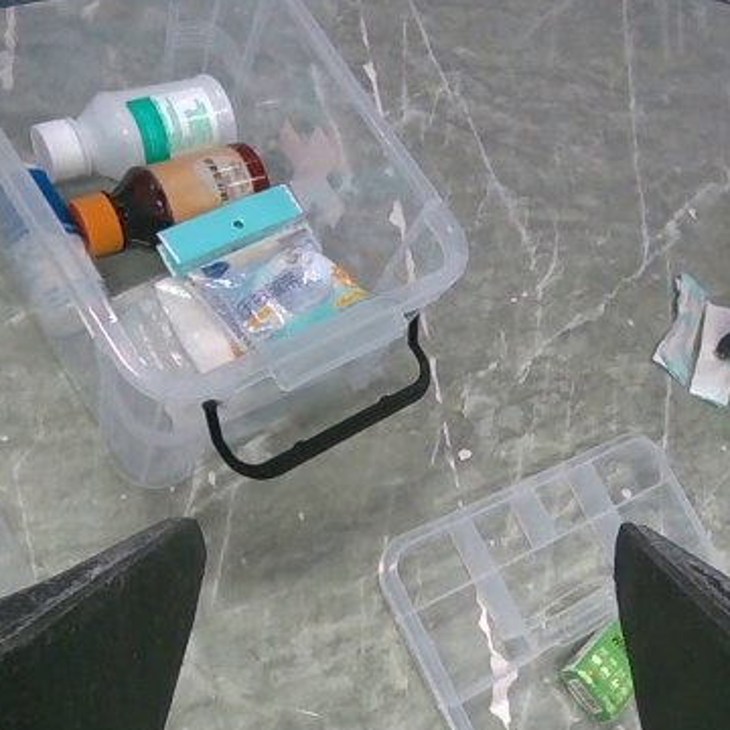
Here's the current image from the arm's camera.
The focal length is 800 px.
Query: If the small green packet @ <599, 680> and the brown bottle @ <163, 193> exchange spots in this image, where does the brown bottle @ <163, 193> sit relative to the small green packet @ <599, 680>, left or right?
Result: Right.
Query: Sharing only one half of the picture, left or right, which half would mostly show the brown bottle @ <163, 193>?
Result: Left.
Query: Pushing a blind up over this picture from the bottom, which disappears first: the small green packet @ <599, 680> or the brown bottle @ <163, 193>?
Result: The small green packet.
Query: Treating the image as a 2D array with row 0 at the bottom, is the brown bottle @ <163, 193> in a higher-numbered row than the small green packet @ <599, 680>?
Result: Yes.
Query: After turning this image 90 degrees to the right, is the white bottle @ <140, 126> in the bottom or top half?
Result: Top.
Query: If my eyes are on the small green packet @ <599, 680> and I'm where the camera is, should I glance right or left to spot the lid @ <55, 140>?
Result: Left.
